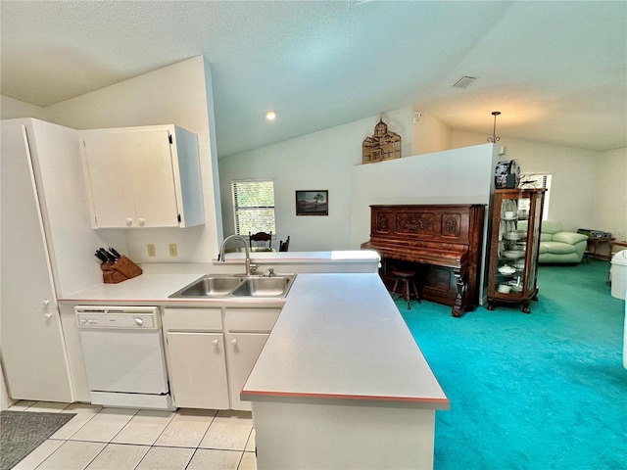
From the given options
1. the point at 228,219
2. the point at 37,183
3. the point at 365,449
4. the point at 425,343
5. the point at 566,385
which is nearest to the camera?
the point at 365,449

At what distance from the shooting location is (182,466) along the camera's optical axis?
1532 mm

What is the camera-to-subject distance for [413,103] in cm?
471

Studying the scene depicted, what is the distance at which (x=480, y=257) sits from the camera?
3.56 metres

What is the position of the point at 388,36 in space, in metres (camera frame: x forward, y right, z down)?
(2.45, 0.71, -1.87)

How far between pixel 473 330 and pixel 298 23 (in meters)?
3.50

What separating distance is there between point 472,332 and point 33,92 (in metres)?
4.78

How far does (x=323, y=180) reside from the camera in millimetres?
5449

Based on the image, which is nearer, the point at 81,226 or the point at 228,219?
the point at 81,226

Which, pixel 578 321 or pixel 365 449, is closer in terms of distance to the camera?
pixel 365 449

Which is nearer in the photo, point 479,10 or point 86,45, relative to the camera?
point 86,45

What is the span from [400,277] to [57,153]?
3.78 m

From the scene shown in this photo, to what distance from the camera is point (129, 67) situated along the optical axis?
2047 millimetres

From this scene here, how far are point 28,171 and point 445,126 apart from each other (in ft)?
23.2

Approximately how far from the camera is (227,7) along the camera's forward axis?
1627 millimetres

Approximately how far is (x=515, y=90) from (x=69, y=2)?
496 cm

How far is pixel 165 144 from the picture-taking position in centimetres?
190

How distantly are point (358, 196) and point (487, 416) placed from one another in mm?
3875

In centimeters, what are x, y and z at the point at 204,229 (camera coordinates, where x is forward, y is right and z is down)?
(232, -98, -5)

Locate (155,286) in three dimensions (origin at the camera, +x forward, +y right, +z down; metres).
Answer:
(2.01, -1.23, 0.40)

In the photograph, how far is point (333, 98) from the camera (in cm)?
366

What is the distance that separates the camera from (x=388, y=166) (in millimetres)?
4574

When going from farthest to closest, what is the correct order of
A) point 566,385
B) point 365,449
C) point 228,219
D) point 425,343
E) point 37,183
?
point 228,219
point 425,343
point 566,385
point 37,183
point 365,449
